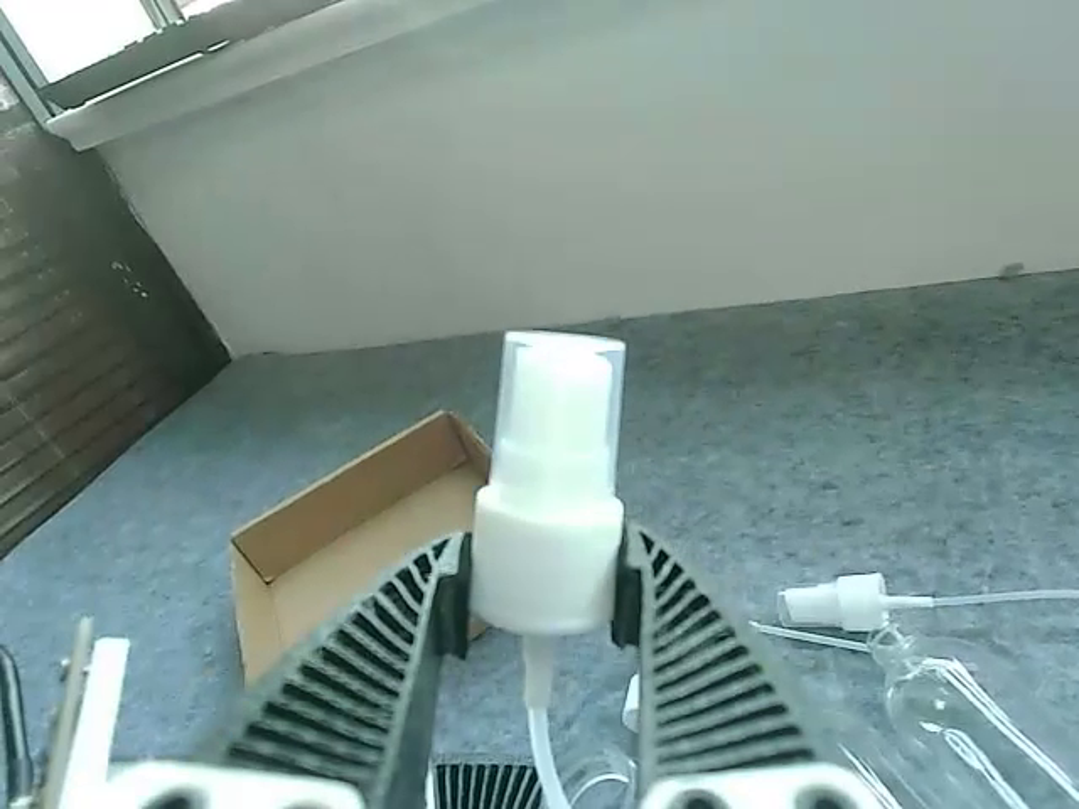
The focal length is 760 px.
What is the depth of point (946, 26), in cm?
39.4
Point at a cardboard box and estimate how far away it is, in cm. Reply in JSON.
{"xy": [327, 543], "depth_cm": 48.1}
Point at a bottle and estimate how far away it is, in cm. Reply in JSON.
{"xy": [941, 712], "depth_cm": 27.3}
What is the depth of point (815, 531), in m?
0.36
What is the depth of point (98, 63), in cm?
57.4
